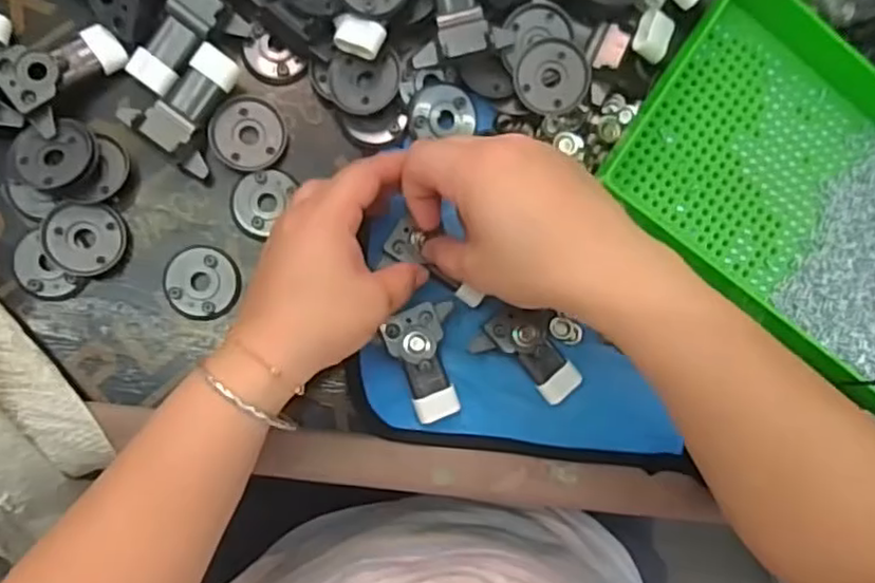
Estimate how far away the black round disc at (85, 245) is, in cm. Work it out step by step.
Opposite edges: (42, 241), (129, 241)
Real size ≈ 4.8 cm
Apparent size = 129 − 42 = 87 px
Focal length ≈ 690 px
Distance from the camera = focal length × real size / apparent size = 690 × 4.8 / 87 = 38.1 cm
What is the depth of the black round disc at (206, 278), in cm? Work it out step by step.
Opposite edges: (163, 283), (241, 283)
Real size ≈ 4.5 cm
Apparent size = 241 − 163 = 78 px
Distance from the camera = focal length × real size / apparent size = 690 × 4.5 / 78 = 39.8 cm
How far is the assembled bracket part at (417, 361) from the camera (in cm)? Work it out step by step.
Opposite edges: (417, 303), (423, 424)
Real size ≈ 6.9 cm
Apparent size = √((423 − 417)² + (424 − 303)²) = 121 px
Distance from the camera = focal length × real size / apparent size = 690 × 6.9 / 121 = 39.3 cm
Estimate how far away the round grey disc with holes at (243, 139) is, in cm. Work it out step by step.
Opposite edges: (207, 135), (288, 135)
Real size ≈ 4.7 cm
Apparent size = 288 − 207 = 81 px
Distance from the camera = focal length × real size / apparent size = 690 × 4.7 / 81 = 40.0 cm
